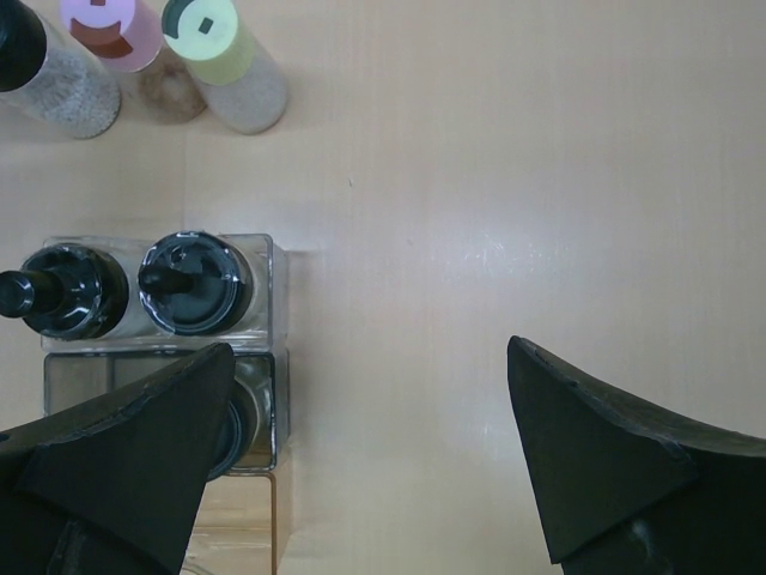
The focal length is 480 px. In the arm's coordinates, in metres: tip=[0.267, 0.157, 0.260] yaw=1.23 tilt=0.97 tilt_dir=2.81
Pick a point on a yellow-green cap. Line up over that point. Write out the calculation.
Yellow-green cap: at (206, 30)
Where the gripper would land: (386, 341)
Error right in the picture: about -0.103 m
Error up in the picture: about 0.188 m
Picture right, in the arm's axes = (cos(yaw), sin(yaw)) = (cos(1.23), sin(1.23)) = (0.334, 0.942)
Picture up, in the arm's axes = (-sin(yaw), cos(yaw)) = (-0.942, 0.334)
Move = error right * picture right + error up * picture up = -0.103 * (0.334, 0.942) + 0.188 * (-0.942, 0.334) = (-0.211, -0.034) m
Target = tip + move = (0.267, 0.157) + (-0.211, -0.034) = (0.056, 0.123) m
Distance to move = sqrt((-0.211)^2 + (-0.034)^2) = 0.214 m
Lined up already (within 0.02 m)? 0.214 >= 0.02, so no
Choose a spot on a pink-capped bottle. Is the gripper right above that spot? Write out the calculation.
Pink-capped bottle: at (121, 30)
Where the gripper would land: (386, 341)
Error right in the picture: about -0.154 m
Error up in the picture: about 0.189 m
Picture right, in the arm's axes = (cos(yaw), sin(yaw)) = (cos(1.23), sin(1.23)) = (0.334, 0.942)
Picture up, in the arm's axes = (-sin(yaw), cos(yaw)) = (-0.942, 0.334)
Move = error right * picture right + error up * picture up = -0.154 * (0.334, 0.942) + 0.189 * (-0.942, 0.334) = (-0.229, -0.082) m
Target = tip + move = (0.267, 0.157) + (-0.229, -0.082) = (0.038, 0.075) m
Distance to move = sqrt((-0.229)^2 + (-0.082)^2) = 0.243 m
Lined up (within 0.02 m)? 0.243 >= 0.02, so no
